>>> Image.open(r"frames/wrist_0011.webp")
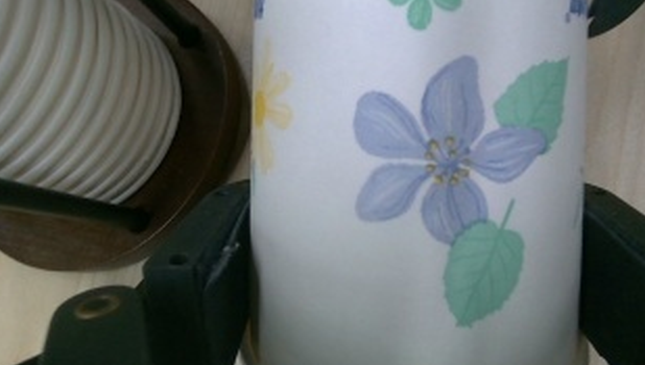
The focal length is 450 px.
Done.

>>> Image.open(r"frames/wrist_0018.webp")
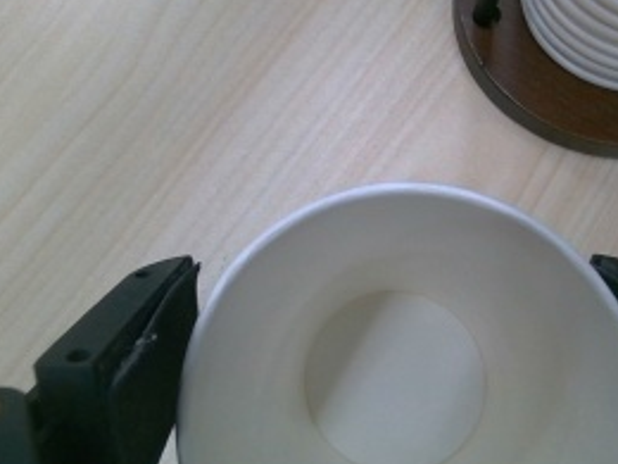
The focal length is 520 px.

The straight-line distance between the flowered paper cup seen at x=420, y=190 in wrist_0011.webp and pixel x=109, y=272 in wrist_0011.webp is 14 cm.
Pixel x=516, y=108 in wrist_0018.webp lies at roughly 16 cm from the camera.
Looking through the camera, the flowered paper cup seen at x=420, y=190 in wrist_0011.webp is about 5 cm away.
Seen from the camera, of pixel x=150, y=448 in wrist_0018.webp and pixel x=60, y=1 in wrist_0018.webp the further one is pixel x=60, y=1 in wrist_0018.webp.
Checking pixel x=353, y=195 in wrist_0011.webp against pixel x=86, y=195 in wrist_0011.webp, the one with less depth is pixel x=353, y=195 in wrist_0011.webp.
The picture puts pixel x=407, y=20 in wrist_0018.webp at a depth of 18 cm.
